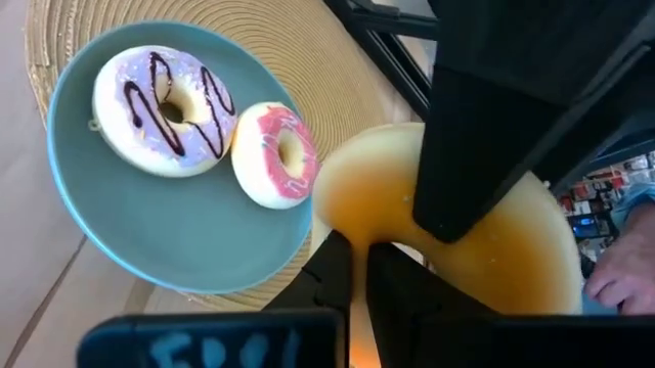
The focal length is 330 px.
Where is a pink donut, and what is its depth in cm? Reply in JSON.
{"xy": [276, 153], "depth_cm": 23.0}
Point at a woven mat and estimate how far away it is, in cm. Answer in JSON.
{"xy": [338, 83], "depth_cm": 38.7}
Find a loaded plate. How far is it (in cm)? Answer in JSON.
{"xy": [154, 235], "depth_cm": 19.4}
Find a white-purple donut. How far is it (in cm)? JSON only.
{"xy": [164, 107], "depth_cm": 20.7}
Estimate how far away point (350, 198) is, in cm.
9.2
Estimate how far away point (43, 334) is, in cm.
15.5
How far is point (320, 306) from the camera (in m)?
0.06
